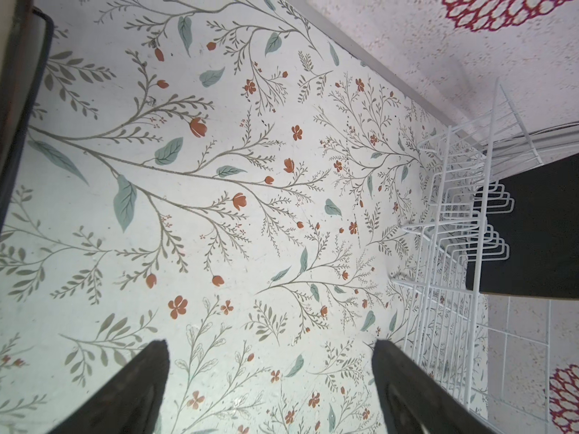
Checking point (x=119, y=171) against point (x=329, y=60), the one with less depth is point (x=119, y=171).
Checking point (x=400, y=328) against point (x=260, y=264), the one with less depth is point (x=260, y=264).
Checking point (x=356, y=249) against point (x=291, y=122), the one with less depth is point (x=291, y=122).
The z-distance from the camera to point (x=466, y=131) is 58.7 cm.
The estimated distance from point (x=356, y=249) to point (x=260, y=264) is 15.2 cm.
